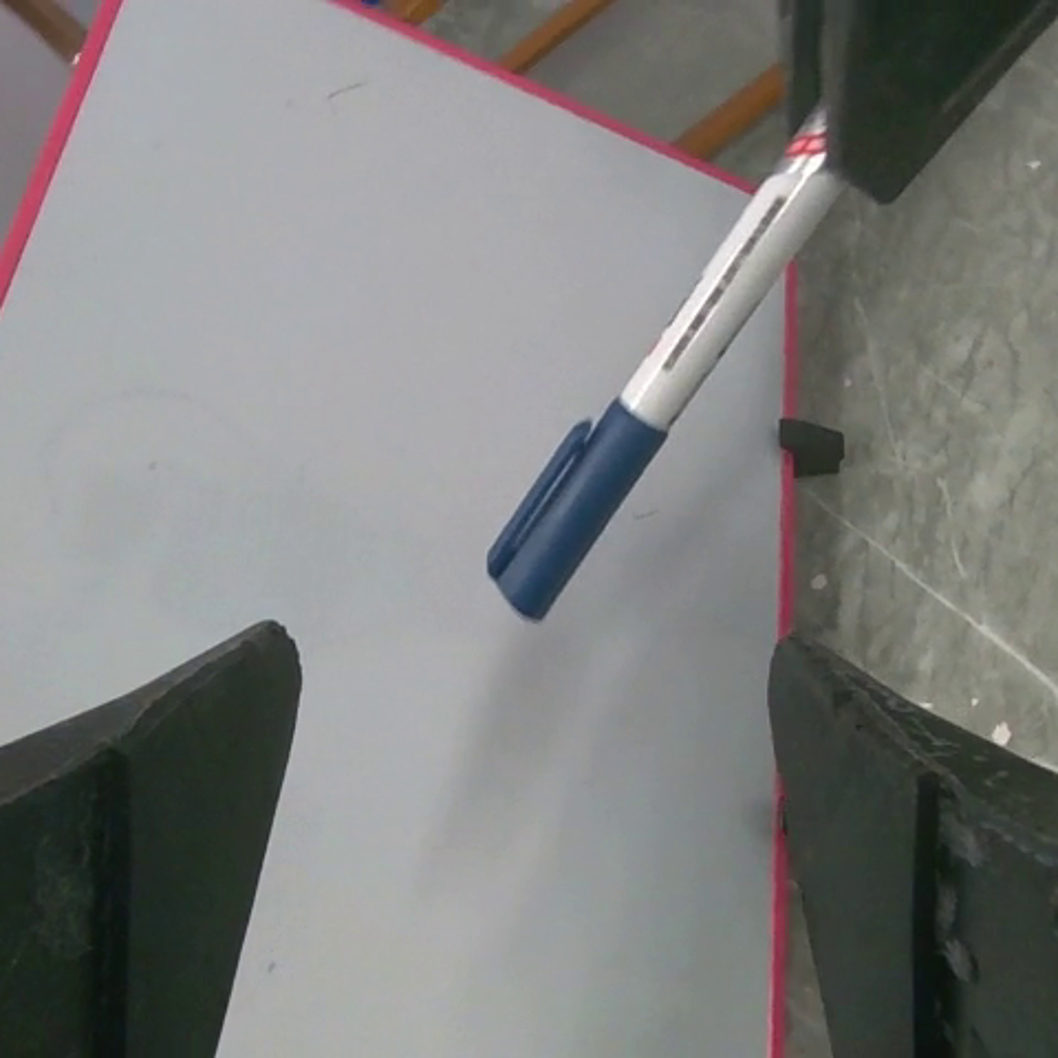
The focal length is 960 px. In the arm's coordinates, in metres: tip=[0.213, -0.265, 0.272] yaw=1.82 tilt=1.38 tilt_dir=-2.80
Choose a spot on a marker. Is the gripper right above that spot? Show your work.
Marker: at (602, 457)
Where the gripper would land: (863, 868)
Gap right in the image ≈ 0.014 m (measured in the arm's xy plane; from this camera angle, the point appears left of the landing spot)
Gap up in the image ≈ 0.030 m
Image right, in the arm's axes = (cos(yaw), sin(yaw)) = (cos(1.82), sin(1.82)) = (-0.247, 0.969)
Image up, in the arm's axes = (-sin(yaw), cos(yaw)) = (-0.969, -0.247)
Move = gap right × image right + gap up × image up = 0.014 × (-0.247, 0.969) + 0.030 × (-0.969, -0.247) = (-0.033, 0.006) m
New position = tip + move = (0.213, -0.265) + (-0.033, 0.006) = (0.180, -0.259) m
Length of the move = √((-0.033)² + 0.006²) = 0.034 m
Lined up (within 0.02 m)? 0.034 ≥ 0.02, so no
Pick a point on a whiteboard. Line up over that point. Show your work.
Whiteboard: at (362, 263)
Where the gripper would land: (863, 868)
Gap right in the image ≈ -0.115 m
Gap up in the image ≈ 0.191 m
Image right, in the arm's axes = (cos(yaw), sin(yaw)) = (cos(1.82), sin(1.82)) = (-0.247, 0.969)
Image up, in the arm's axes = (-sin(yaw), cos(yaw)) = (-0.969, -0.247)
Move = gap right × image right + gap up × image up = -0.115 × (-0.247, 0.969) + 0.191 × (-0.969, -0.247) = (-0.157, -0.159) m
New position = tip + move = (0.213, -0.265) + (-0.157, -0.159) = (0.056, -0.424) m
Length of the move = √((-0.157)² + (-0.159)²) = 0.223 m
Already lined up (within 0.02 m)? 0.223 ≥ 0.02, so no
